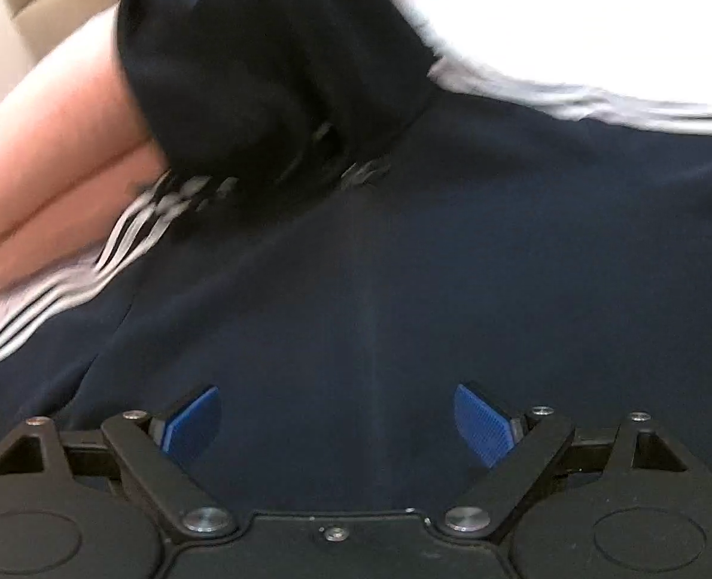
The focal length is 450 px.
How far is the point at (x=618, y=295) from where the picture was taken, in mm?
About 198 mm
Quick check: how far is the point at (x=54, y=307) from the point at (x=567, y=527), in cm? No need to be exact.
About 46 cm
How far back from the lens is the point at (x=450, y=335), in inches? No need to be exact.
About 9 in
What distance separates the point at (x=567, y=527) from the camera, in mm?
About 51 mm
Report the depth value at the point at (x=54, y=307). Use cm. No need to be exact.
About 37 cm
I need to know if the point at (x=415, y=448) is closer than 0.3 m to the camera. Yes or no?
Yes
